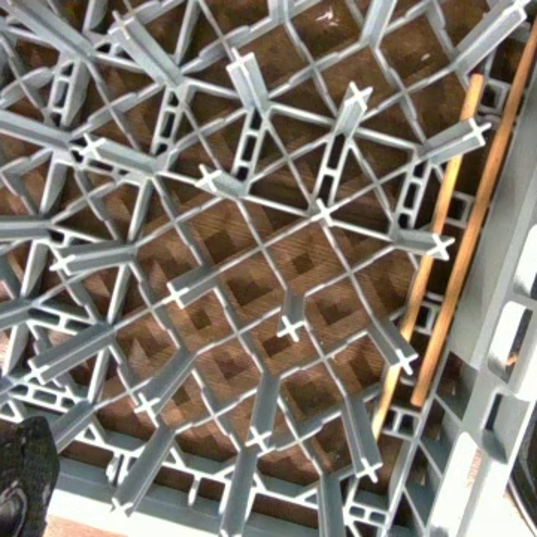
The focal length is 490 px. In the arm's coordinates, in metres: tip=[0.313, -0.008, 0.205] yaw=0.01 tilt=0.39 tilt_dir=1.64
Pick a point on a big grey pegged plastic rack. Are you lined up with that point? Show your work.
Big grey pegged plastic rack: at (167, 194)
Going straight down, the gripper lands at: (300, 323)
Offset right in the picture ≈ -0.082 m
Offset up in the picture ≈ 0.064 m
Picture right, in the arm's axes = (cos(yaw), sin(yaw)) = (cos(0.01), sin(0.01)) = (1.000, 0.010)
Picture up, in the arm's axes = (-sin(yaw), cos(yaw)) = (-0.010, 1.000)
Move = offset right × picture right + offset up × picture up = -0.082 × (1.000, 0.010) + 0.064 × (-0.010, 1.000) = (-0.083, 0.063) m
New position = tip + move = (0.313, -0.008) + (-0.083, 0.063) = (0.230, 0.055) m
Length of the move = √((-0.083)² + 0.063²) = 0.104 m
Lined up (within 0.02 m)? 0.104 ≥ 0.02, so no
